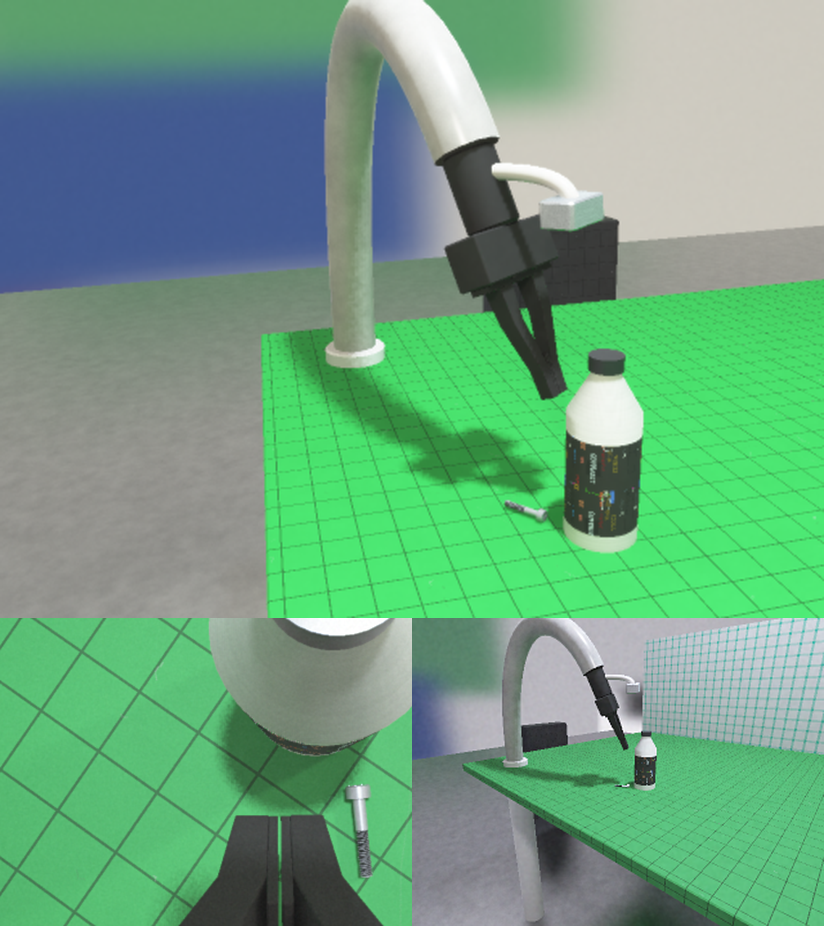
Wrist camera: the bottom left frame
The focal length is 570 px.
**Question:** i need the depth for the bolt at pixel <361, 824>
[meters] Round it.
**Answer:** 0.25 meters

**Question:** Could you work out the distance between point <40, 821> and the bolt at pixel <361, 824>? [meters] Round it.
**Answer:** 0.15 meters

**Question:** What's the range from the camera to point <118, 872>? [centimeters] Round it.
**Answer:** 28 centimeters

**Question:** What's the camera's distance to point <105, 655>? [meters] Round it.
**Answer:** 0.28 meters

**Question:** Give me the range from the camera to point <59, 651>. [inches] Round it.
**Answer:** 11 inches

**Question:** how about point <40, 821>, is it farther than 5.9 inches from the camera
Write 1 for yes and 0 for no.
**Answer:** 1

